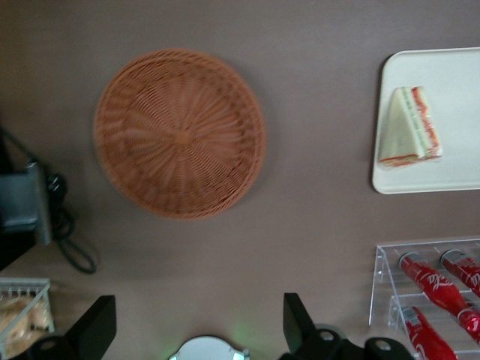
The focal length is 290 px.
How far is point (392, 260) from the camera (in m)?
0.639
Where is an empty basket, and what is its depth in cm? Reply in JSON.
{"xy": [181, 134], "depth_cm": 53.7}
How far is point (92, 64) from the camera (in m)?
0.505
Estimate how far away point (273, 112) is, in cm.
53.5
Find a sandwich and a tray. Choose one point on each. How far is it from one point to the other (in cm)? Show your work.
Sandwich: pixel (409, 127), depth ≈ 49.1 cm
Tray: pixel (457, 75), depth ≈ 51.9 cm
Difference in the image plane ≈ 14.3 cm
Depth difference = 51.9 - 49.1 = 2.8 cm
Distance = √(difference in the image plane² + depth difference²) = √(14.3² + 2.8²) = 14.6 cm
